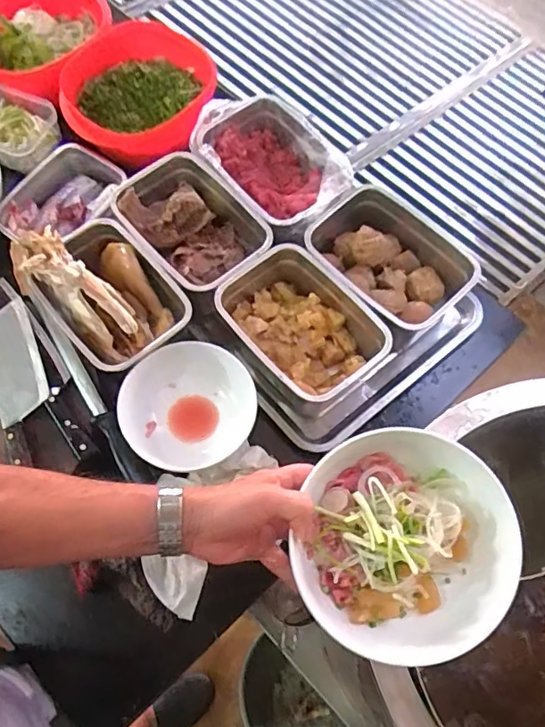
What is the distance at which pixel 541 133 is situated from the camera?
2058 mm

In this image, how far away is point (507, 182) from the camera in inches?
79.02

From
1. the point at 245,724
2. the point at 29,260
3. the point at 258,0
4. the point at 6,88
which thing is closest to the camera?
the point at 29,260

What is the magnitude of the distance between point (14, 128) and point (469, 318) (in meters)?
0.742

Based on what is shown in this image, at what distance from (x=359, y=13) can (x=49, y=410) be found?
2081mm

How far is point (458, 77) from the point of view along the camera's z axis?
214.8cm

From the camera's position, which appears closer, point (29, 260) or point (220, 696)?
point (29, 260)

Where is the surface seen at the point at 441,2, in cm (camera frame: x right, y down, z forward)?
(60.6, -127.3, 223.2)

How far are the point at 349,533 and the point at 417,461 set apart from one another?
0.309 feet

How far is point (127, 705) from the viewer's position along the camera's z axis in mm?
564

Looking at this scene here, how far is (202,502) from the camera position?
42.5 cm

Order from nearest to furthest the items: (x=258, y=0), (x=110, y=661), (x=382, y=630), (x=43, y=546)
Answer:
(x=43, y=546) < (x=382, y=630) < (x=110, y=661) < (x=258, y=0)

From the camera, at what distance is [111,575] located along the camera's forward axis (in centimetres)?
62.6

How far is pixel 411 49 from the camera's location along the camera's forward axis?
2.175 meters

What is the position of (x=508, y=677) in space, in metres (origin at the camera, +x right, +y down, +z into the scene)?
(0.306, 0.407, 0.646)

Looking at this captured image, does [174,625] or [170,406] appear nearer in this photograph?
[174,625]

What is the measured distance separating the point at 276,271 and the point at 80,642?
1.761 feet

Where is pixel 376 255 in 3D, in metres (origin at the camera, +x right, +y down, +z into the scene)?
(0.141, -0.139, 0.779)

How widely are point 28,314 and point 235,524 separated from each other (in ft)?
1.568

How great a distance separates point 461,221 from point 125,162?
121.3 centimetres

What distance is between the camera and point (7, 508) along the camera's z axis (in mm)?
384

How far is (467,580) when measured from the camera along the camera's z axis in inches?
18.43

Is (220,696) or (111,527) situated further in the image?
(220,696)
